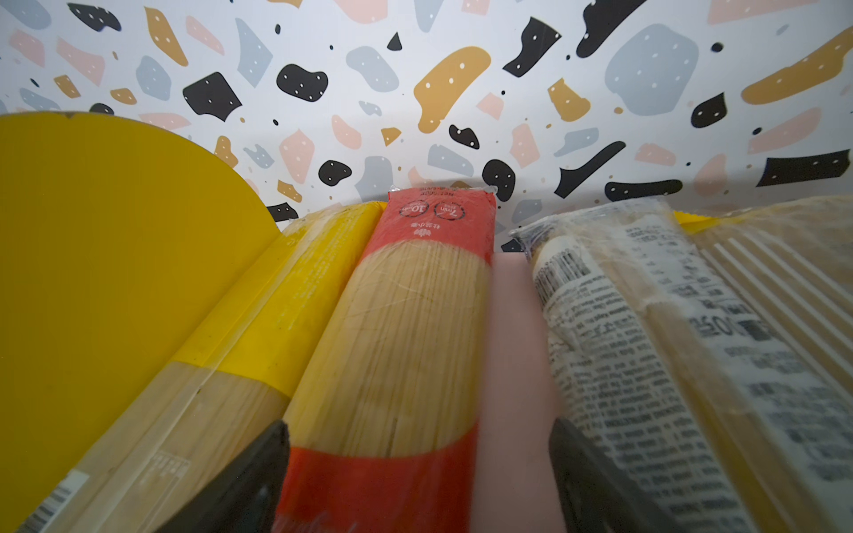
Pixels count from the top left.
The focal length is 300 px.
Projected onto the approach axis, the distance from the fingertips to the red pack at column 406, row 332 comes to 44 millimeters.
